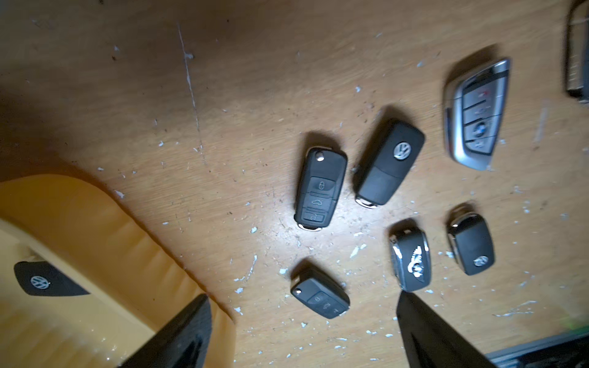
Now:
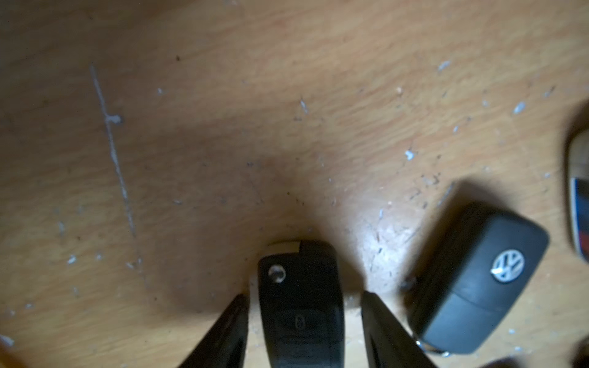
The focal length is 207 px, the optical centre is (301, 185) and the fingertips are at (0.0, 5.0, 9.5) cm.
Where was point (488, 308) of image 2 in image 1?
[392, 175]
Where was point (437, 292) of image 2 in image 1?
[367, 167]
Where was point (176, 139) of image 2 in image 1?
[225, 71]
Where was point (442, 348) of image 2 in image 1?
[369, 200]
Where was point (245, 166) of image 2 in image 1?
[265, 90]
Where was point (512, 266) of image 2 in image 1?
[403, 151]
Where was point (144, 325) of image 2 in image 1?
[203, 187]
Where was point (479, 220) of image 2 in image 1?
[391, 127]
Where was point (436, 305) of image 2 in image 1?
[365, 174]
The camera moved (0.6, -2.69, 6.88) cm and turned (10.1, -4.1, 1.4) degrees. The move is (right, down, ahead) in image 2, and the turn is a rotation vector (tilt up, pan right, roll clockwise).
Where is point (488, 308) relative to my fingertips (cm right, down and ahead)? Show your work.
In image 1: (392, 175)
Lens distortion: small, but non-square pixels can throw off triangulation
Depth: about 8.1 cm
Right of the camera: about 7.4 cm
Down from the camera: about 4.5 cm
From the fingertips = (right, down, depth) - fingertips = (7.4, 4.5, 8.1) - (0.0, 5.0, 9.5) = (7.4, -0.5, -1.4) cm
If I closed now, would that point be between the fingertips? no
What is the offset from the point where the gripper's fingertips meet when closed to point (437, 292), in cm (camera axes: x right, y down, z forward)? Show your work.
In image 1: (367, 167)
Lens distortion: small, but non-square pixels can throw off triangulation
Depth: about 8.6 cm
Right of the camera: about 5.6 cm
Down from the camera: about 4.1 cm
From the fingertips = (right, down, depth) - fingertips = (5.6, 4.1, 8.6) - (0.0, 5.0, 9.5) = (5.6, -0.9, -0.9) cm
If I closed now, would that point be between the fingertips? no
